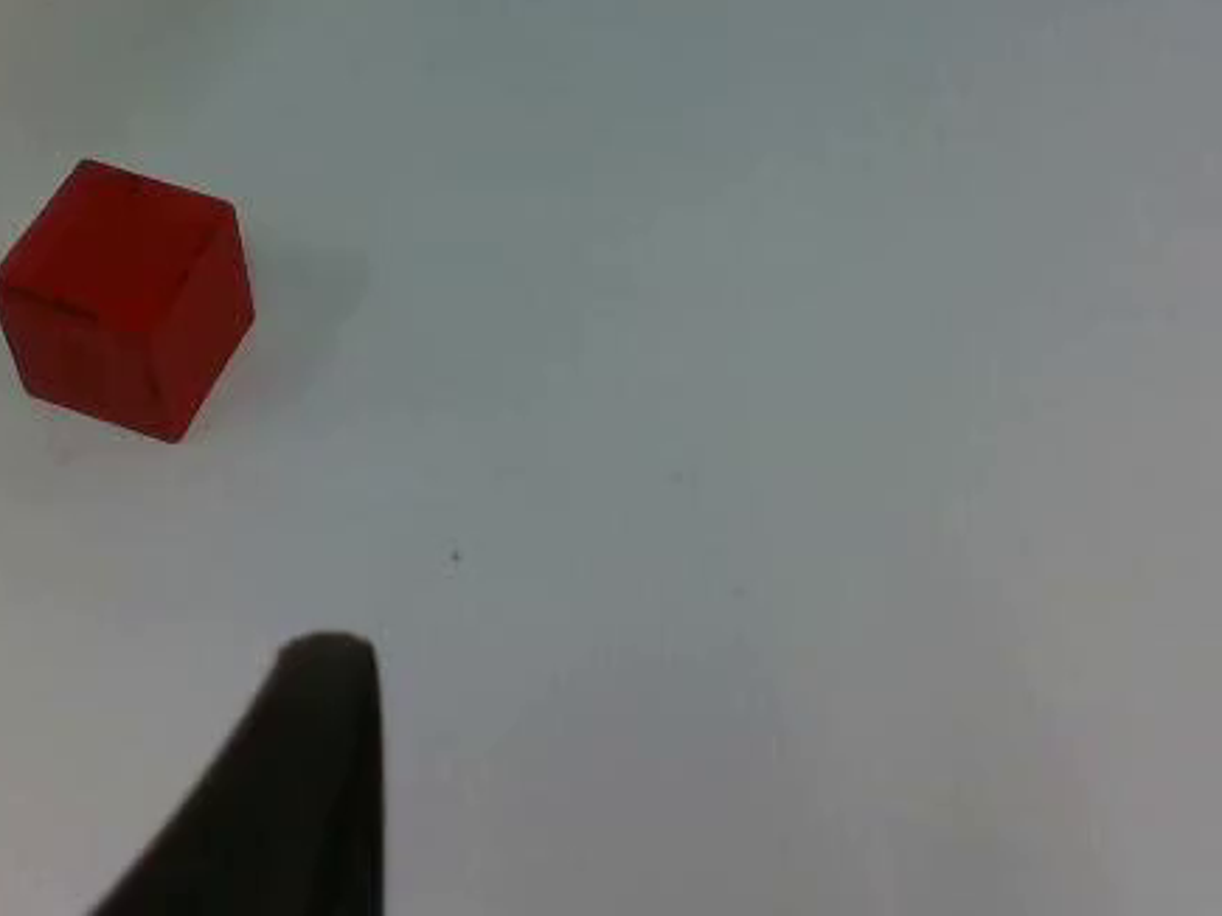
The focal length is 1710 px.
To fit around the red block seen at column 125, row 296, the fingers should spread 6.5 cm.
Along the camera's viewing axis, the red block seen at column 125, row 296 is 42.3 cm out.
